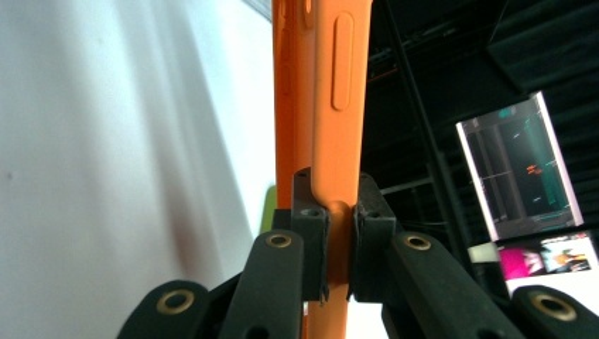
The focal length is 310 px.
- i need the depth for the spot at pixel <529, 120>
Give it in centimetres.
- Approx. 112.0 cm.
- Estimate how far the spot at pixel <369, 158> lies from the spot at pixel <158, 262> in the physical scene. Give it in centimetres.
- Approx. 138.3 cm.
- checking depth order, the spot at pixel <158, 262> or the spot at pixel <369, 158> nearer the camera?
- The spot at pixel <158, 262>.
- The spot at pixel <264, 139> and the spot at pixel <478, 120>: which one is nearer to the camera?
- The spot at pixel <264, 139>.
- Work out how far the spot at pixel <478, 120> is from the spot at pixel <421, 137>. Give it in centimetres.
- Approx. 38.1 cm.
